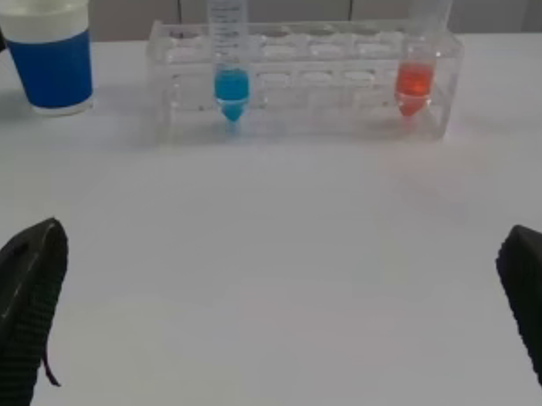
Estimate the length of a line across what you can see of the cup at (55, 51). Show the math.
True size: about 6.4 cm
Edge pixels: (10, 54), (88, 49)
Size in the image = sqrt((88 - 10)^2 + (54 - 49)^2) = 78 px
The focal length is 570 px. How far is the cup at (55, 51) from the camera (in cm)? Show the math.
Distance from the camera = focal length * true size / size in the image = 570 * 6.4 / 78 = 46.8 cm
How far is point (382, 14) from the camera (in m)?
1.264
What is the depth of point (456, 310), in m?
0.316
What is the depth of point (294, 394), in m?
0.275
